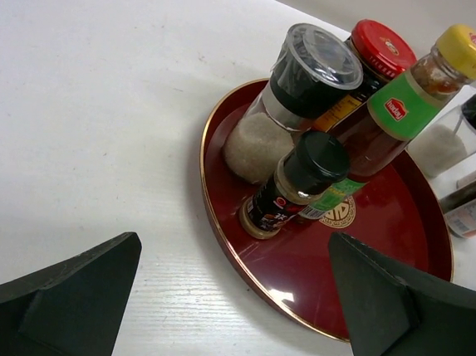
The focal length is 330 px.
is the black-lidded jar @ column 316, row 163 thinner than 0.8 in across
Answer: no
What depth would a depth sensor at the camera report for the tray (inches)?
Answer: around 15.1 in
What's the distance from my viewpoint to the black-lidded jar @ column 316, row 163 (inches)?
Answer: around 8.0 in
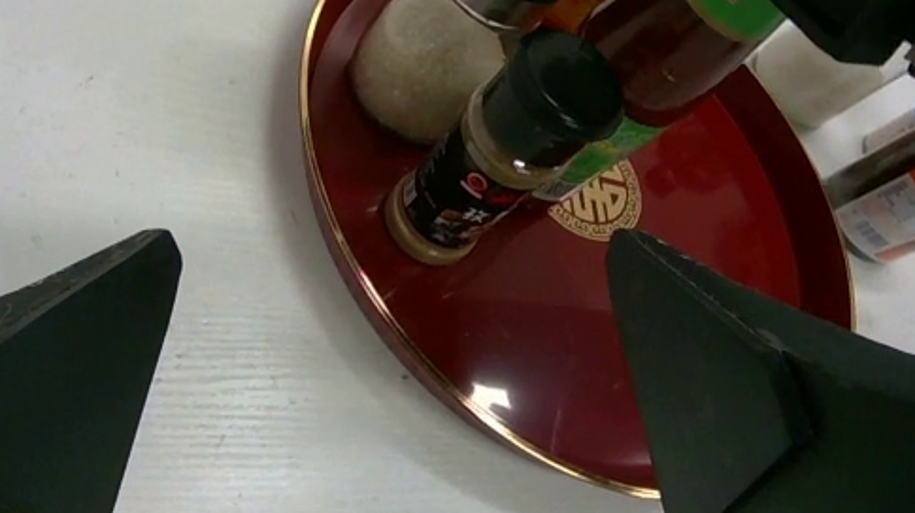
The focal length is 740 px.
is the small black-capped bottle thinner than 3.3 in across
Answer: yes
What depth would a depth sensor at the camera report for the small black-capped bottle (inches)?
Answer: around 8.4 in
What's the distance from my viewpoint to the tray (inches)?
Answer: around 11.6 in
